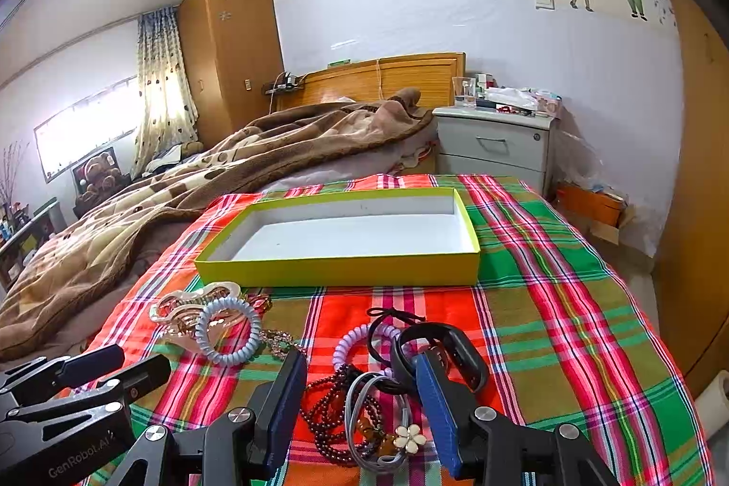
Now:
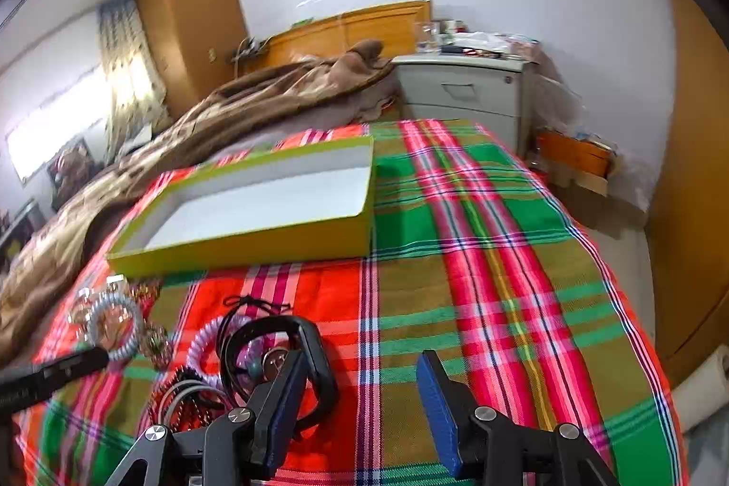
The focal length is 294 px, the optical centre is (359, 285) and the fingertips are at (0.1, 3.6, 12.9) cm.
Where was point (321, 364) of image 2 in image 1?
[475, 359]
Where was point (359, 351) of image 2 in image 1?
[487, 350]
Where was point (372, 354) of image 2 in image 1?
[497, 353]
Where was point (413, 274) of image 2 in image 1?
[510, 299]
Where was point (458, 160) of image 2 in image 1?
[518, 214]
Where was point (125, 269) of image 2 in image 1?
[215, 277]
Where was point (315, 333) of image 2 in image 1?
[464, 337]
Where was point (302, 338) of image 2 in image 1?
[457, 340]
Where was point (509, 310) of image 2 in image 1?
[576, 324]
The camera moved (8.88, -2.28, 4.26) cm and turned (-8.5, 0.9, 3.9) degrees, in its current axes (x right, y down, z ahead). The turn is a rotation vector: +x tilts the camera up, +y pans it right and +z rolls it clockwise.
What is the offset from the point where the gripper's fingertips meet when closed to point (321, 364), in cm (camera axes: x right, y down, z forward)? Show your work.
Same point in image 1: (475, 359)
Lens distortion: too large to triangulate
Depth ≈ 13.0 cm
Right of the camera = (x - centre x) · depth / focal length = (321 - 359) · 13.0 / 294 = -1.7 cm
Down from the camera = (y - centre y) · depth / focal length = (364 - 285) · 13.0 / 294 = 3.5 cm
From the fingertips = (right, down, depth) - fingertips = (-1.7, 3.5, 13.0) - (0.1, 3.6, 12.9) = (-1.8, -0.1, 0.1) cm
Would closing now pinch that exact spot? yes
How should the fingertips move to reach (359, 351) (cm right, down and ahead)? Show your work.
Same point in image 1: (487, 350)
Lens distortion: too large to triangulate
Depth ≈ 15.1 cm
Right of the camera = (x - centre x) · depth / focal length = (359 - 359) · 15.1 / 294 = 0.0 cm
Down from the camera = (y - centre y) · depth / focal length = (351 - 285) · 15.1 / 294 = 3.4 cm
From the fingertips = (right, down, depth) - fingertips = (0.0, 3.4, 15.1) - (0.1, 3.6, 12.9) = (-0.1, -0.2, 2.2) cm
Would closing now pinch that exact spot? no
